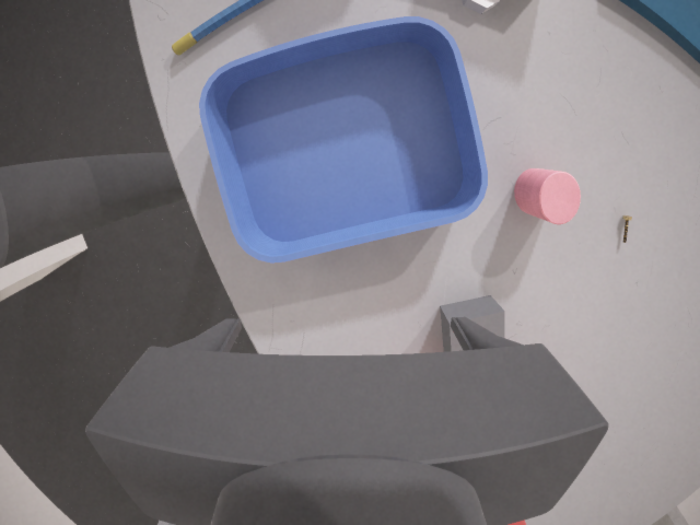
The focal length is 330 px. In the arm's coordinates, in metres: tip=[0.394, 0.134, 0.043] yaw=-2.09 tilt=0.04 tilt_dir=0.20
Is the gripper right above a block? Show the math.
Block: pixel (476, 312)
Going straight down, the gripper lands at: (348, 275)
Gap right in the picture ≈ 0.072 m
Gap up in the picture ≈ -0.017 m
Picture right, in the arm's axes = (cos(yaw), sin(yaw)) = (cos(-2.09), sin(-2.09)) = (-0.496, -0.868)
Picture up, in the arm's axes = (-sin(yaw), cos(yaw)) = (0.868, -0.496)
Move = gap right × picture right + gap up × picture up = 0.072 × (-0.496, -0.868) + (-0.017) × (0.868, -0.496) = (-0.050, -0.054) m
Target = tip + move = (0.394, 0.134) + (-0.050, -0.054) = (0.344, 0.080) m
Length of the move = √((-0.050)² + (-0.054)²) = 0.074 m
Lined up (within 0.02 m)? 0.074 ≥ 0.02, so no
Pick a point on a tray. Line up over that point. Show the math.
Tray: pixel (345, 138)
Going straight down, the gripper lands at: (348, 275)
Gap right in the picture ≈ -0.001 m
Gap up in the picture ≈ 0.075 m
Picture right, in the arm's axes = (cos(yaw), sin(yaw)) = (cos(-2.09), sin(-2.09)) = (-0.496, -0.868)
Picture up, in the arm's axes = (-sin(yaw), cos(yaw)) = (0.868, -0.496)
Move = gap right × picture right + gap up × picture up = -0.001 × (-0.496, -0.868) + 0.075 × (0.868, -0.496) = (0.066, -0.036) m
Target = tip + move = (0.394, 0.134) + (0.066, -0.036) = (0.460, 0.098) m
Length of the move = √(0.066² + (-0.036)²) = 0.075 m
Lined up before the move (within 0.02 m)? 0.075 ≥ 0.02, so no
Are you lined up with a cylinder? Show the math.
Cylinder: pixel (548, 195)
Going straight down, the gripper lands at: (348, 275)
Gap right in the picture ≈ 0.099 m
Gap up in the picture ≈ 0.052 m
Picture right, in the arm's axes = (cos(yaw), sin(yaw)) = (cos(-2.09), sin(-2.09)) = (-0.496, -0.868)
Picture up, in the arm's axes = (-sin(yaw), cos(yaw)) = (0.868, -0.496)
Move = gap right × picture right + gap up × picture up = 0.099 × (-0.496, -0.868) + 0.052 × (0.868, -0.496) = (-0.004, -0.112) m
Target = tip + move = (0.394, 0.134) + (-0.004, -0.112) = (0.390, 0.022) m
Length of the move = √((-0.004)² + (-0.112)²) = 0.112 m
Lined up (within 0.02 m)? 0.112 ≥ 0.02, so no
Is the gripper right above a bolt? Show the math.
Bolt: pixel (626, 226)
Going straight down, the gripper lands at: (348, 275)
Gap right in the picture ≈ 0.190 m
Gap up in the picture ≈ 0.035 m
Picture right, in the arm's axes = (cos(yaw), sin(yaw)) = (cos(-2.09), sin(-2.09)) = (-0.496, -0.868)
Picture up, in the arm's axes = (-sin(yaw), cos(yaw)) = (0.868, -0.496)
Move = gap right × picture right + gap up × picture up = 0.190 × (-0.496, -0.868) + 0.035 × (0.868, -0.496) = (-0.064, -0.182) m
Target = tip + move = (0.394, 0.134) + (-0.064, -0.182) = (0.330, -0.048) m
Length of the move = √((-0.064)² + (-0.182)²) = 0.193 m
Lined up (within 0.02 m)? 0.193 ≥ 0.02, so no
